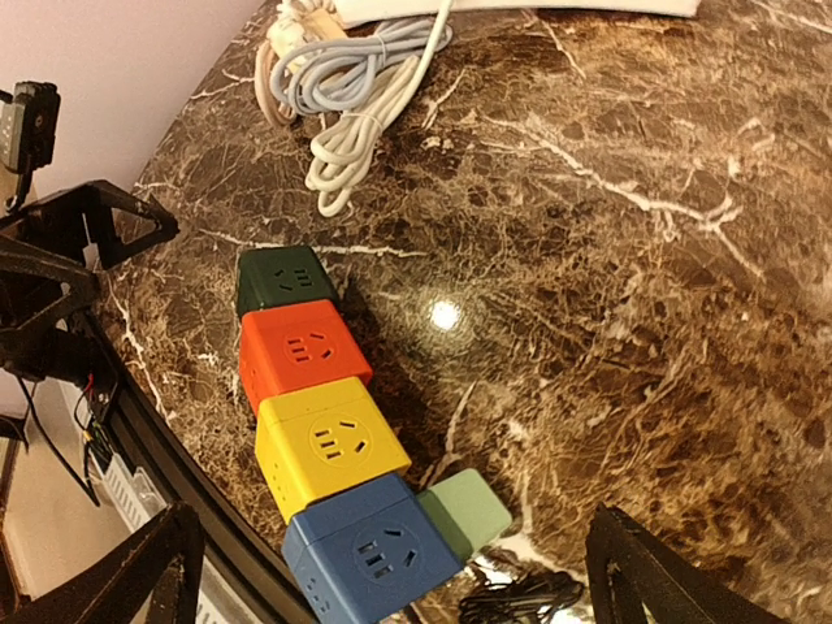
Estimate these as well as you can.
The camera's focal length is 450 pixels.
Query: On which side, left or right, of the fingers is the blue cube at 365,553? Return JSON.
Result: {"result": "left"}
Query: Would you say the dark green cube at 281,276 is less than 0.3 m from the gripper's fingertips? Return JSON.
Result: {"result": true}
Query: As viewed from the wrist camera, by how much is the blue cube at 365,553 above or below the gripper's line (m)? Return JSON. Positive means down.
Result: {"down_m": 0.077}
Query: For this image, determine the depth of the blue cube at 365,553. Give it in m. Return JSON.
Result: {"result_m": 0.169}
